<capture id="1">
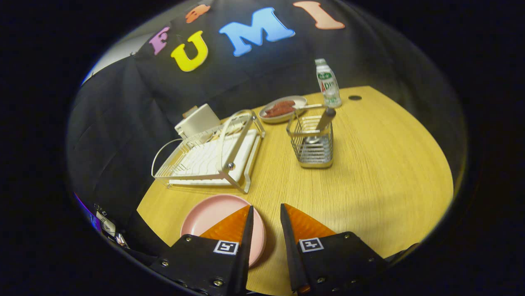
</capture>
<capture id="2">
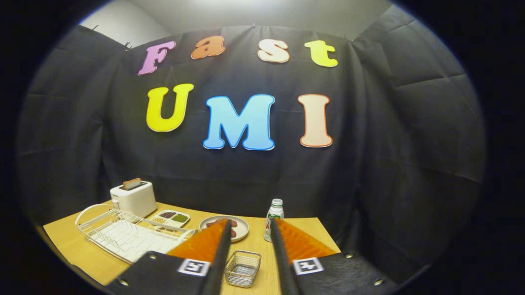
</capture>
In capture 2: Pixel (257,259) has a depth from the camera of 0.362 meters.
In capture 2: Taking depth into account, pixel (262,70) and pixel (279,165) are 0.568 meters apart.
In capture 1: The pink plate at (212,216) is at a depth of 0.237 meters.
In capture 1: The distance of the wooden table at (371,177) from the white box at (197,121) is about 0.675 meters.
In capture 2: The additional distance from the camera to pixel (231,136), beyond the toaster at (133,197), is 0.272 meters.
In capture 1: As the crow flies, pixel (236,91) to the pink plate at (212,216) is 0.705 meters.
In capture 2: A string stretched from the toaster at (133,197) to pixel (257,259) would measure 0.551 meters.
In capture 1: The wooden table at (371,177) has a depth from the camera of 0.173 meters.
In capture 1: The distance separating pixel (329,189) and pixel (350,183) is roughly 0.040 meters.
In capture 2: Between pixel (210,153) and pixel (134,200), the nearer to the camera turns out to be pixel (134,200).
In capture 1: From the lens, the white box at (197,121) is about 0.584 meters away.
